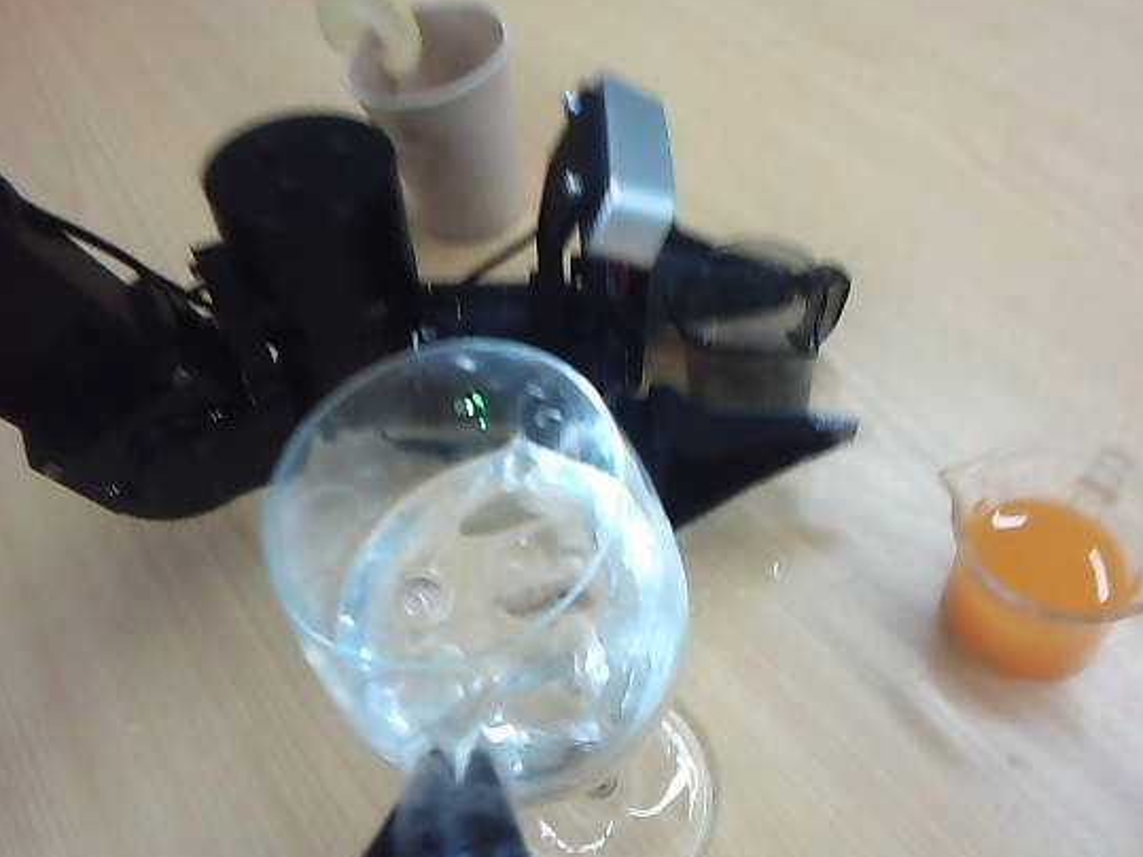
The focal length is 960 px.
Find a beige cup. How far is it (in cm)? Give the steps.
Position in the image: (448, 115)
Endpoints: (420, 3), (448, 237)
Size in pixels = √((448 − 420)² + (237 − 3)²) = 236 px
Actual size ≈ 10.8 cm
Distance = focal length × actual size ÷ size in pixels = 960 × 10.8 ÷ 236 = 43.9 cm
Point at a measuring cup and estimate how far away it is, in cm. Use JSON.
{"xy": [1065, 544], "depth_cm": 30.4}
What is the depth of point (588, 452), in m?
0.184
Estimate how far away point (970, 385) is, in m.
0.390
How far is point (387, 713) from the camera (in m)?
0.181
